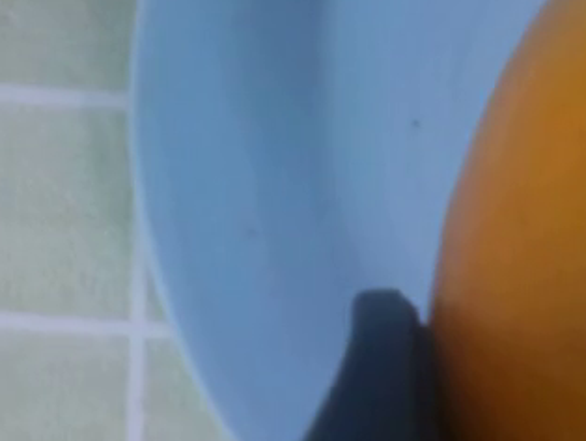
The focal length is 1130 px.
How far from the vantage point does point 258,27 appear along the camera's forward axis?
0.608 feet

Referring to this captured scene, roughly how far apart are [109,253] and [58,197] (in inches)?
0.54

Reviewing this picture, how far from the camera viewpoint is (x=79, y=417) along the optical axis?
21.7cm

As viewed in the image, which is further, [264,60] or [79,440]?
[79,440]

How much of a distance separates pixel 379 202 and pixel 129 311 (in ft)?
0.169

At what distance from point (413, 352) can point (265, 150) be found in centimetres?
9.2

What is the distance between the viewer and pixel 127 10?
0.645 feet

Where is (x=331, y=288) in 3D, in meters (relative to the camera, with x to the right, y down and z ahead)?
(0.007, 0.012, 0.195)

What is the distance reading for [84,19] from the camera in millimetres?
198

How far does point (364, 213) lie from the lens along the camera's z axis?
0.195 m

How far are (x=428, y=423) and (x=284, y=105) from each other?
0.106m

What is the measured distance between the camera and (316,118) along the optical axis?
0.626 feet

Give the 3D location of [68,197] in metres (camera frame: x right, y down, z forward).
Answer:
(-0.041, -0.004, 0.206)

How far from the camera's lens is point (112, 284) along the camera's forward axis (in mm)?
210

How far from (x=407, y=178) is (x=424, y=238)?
0.011m

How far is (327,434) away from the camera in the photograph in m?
0.087

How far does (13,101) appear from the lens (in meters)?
0.203

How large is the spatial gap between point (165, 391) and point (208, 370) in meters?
0.024

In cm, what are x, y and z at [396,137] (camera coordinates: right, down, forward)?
(1.8, -1.4, 19.5)
